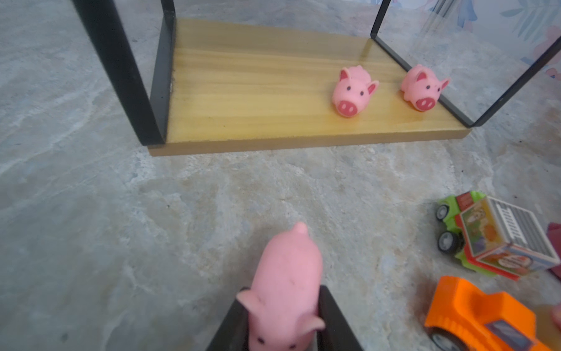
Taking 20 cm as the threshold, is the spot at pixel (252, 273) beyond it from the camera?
No
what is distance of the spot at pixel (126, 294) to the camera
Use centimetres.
~9.6 cm
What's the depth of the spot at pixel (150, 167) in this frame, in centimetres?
~13.7 cm
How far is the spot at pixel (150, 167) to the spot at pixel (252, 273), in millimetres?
~91 mm
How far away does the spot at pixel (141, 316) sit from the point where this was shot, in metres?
~0.092 m
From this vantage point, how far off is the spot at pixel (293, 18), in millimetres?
~351 mm
